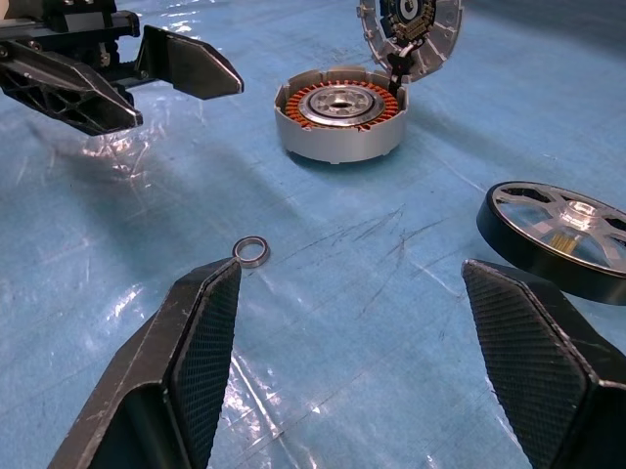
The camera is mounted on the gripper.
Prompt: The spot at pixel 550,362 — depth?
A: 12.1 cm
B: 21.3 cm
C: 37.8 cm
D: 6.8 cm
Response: D

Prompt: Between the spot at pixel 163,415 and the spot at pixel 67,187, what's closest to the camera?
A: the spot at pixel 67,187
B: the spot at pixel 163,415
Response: B

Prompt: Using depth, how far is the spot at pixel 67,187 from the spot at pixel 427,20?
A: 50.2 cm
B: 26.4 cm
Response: B

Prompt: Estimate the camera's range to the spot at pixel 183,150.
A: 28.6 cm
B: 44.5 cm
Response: A

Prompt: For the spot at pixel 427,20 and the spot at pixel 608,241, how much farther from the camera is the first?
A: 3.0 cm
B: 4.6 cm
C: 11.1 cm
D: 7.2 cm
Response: D

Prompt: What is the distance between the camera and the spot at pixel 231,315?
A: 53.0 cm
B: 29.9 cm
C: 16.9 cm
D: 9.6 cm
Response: D

